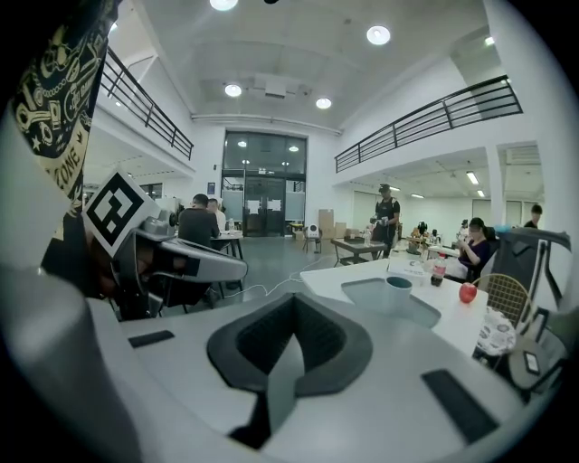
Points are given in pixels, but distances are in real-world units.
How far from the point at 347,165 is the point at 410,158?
2844 mm

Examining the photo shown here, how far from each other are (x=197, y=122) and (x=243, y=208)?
4217 millimetres

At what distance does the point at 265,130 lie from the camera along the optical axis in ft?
16.455

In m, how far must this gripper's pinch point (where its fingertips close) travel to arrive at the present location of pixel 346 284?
0.530

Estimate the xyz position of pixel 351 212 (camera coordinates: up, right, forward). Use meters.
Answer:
(0.743, 2.734, 6.171)

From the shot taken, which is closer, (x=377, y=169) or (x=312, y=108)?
(x=377, y=169)

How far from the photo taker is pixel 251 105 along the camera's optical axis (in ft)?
12.583

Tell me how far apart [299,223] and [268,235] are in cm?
148.8

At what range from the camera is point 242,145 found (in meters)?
5.059

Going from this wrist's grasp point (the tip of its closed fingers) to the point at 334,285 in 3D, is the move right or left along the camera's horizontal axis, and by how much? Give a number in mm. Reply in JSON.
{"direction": "right", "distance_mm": 182}

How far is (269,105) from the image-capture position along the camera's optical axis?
394.3 centimetres

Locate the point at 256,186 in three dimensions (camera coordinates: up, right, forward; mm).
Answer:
(1746, -1549, 5444)

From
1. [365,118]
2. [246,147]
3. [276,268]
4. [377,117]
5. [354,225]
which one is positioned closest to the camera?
[276,268]

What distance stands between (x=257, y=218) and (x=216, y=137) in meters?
3.789

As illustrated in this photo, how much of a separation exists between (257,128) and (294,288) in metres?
6.048

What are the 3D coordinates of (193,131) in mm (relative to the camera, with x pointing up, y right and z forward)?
(3825, -3957, 3972)

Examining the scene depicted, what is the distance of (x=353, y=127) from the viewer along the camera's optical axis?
14.823ft

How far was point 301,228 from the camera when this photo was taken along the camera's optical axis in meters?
5.774

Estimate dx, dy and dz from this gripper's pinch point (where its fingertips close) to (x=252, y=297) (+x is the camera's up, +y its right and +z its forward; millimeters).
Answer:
(-829, -519, 1506)

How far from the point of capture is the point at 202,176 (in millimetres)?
4566

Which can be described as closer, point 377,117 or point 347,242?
point 347,242

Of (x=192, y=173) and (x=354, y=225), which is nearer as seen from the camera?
(x=192, y=173)

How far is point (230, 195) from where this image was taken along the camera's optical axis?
17.066 ft

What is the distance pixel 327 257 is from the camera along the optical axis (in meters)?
3.392

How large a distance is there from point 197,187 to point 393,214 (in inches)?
243.69

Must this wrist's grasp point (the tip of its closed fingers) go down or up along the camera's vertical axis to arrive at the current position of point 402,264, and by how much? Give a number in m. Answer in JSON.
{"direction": "down", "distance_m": 0.146}

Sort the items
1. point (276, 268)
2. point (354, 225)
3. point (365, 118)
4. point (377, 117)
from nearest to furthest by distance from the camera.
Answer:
1. point (276, 268)
2. point (377, 117)
3. point (365, 118)
4. point (354, 225)
